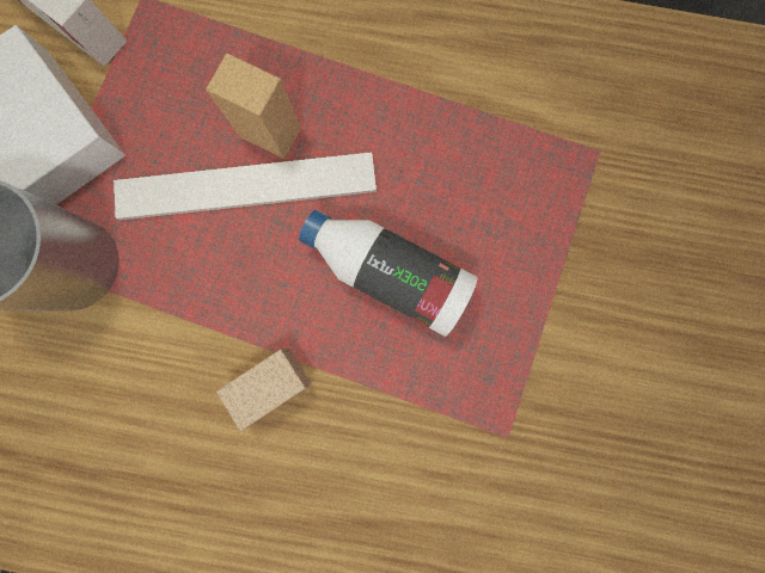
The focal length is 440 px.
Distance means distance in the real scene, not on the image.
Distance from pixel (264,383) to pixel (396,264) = 0.14 meters
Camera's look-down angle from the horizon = 84°
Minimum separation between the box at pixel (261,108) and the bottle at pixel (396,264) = 0.06 meters
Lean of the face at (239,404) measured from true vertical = 90°
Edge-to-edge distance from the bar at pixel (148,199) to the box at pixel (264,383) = 0.13 meters
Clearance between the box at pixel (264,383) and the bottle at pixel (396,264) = 0.07 meters
